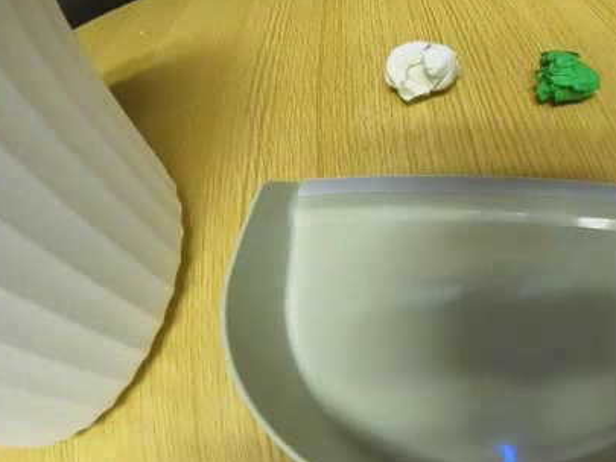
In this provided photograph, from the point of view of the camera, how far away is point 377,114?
22.3cm

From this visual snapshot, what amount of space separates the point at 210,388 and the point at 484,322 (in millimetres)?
105

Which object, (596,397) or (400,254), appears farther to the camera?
(400,254)

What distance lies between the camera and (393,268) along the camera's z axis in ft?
0.568

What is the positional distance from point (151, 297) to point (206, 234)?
4.5 centimetres

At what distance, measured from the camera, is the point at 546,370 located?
0.138 m

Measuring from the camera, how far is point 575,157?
18.2 centimetres

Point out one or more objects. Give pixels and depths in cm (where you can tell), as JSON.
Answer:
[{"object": "green paper wad", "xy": [566, 76]}, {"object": "dustpan", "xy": [493, 321], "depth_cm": 15.2}, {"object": "white paper wad", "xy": [423, 69]}]

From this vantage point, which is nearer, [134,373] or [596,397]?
[596,397]

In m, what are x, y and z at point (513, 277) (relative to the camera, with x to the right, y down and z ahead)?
(0.071, 0.017, 0.157)

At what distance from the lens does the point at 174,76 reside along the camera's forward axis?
0.979 feet

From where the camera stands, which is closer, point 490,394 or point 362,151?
point 490,394

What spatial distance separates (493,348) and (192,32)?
1.044ft

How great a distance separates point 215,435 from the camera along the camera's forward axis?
0.540 feet

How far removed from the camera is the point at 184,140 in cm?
25.5

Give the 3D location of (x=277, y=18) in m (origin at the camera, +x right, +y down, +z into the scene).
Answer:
(-0.034, -0.162, 0.302)

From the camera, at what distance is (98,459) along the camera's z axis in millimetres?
176

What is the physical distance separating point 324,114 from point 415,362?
0.142 meters
